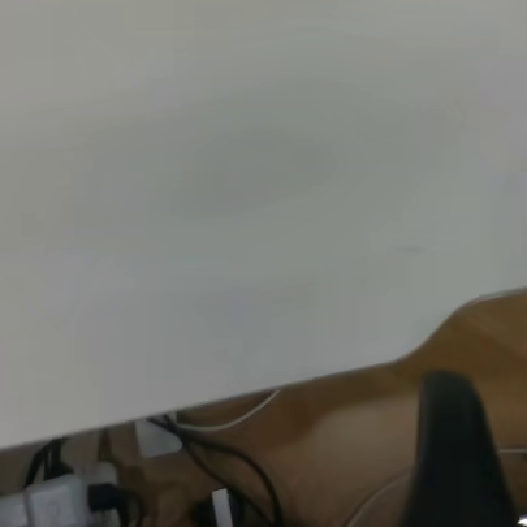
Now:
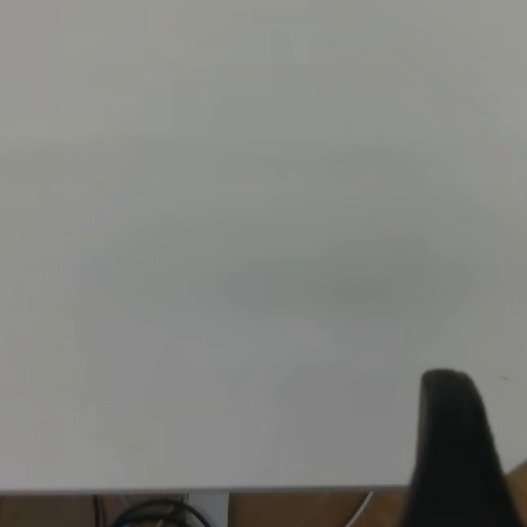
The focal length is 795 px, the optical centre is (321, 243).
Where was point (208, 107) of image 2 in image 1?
[37, 1]
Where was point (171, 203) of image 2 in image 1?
[19, 123]
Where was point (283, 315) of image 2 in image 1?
[170, 226]
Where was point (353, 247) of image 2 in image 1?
[232, 139]
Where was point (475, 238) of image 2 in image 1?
[359, 105]
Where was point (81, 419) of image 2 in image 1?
out of view
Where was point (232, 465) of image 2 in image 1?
[148, 392]
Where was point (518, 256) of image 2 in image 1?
[406, 117]
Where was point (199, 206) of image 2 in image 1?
[52, 120]
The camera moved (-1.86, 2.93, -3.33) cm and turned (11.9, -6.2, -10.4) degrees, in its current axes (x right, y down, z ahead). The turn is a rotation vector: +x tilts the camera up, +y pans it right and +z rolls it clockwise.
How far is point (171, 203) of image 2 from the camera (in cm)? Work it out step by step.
Match in image 1: (19, 123)
Lens distortion: small
Without the rotation = (19, 123) rotated by (-11.9, 6.2, 10.4) degrees = (128, 247)
Shift in y = 247 − 203 = 44 px
Pixels from centre = 247 − 243 = 4 px
Depth = (focal length × move down − pixels from centre × move ahead) / shift = (795 × 2.93 − 4 × (-3.33)) / 44 = (2329.35 − (-13.32)) / 44 = 2342.67 / 44 = 53.2 cm
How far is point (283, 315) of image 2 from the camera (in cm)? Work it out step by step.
Match in image 1: (170, 226)
Lens distortion: small
Without the rotation = (170, 226) rotated by (-11.9, 6.2, 10.4) degrees = (247, 372)
Shift in y = 372 − 315 = 57 px
Pixels from centre = 372 − 243 = 129 px
Depth = (focal length × move down − pixels from centre × move ahead) / shift = (795 × 2.93 − 129 × (-3.33)) / 57 = (2329.35 − (-429.57)) / 57 = 2758.92 / 57 = 48.4 cm
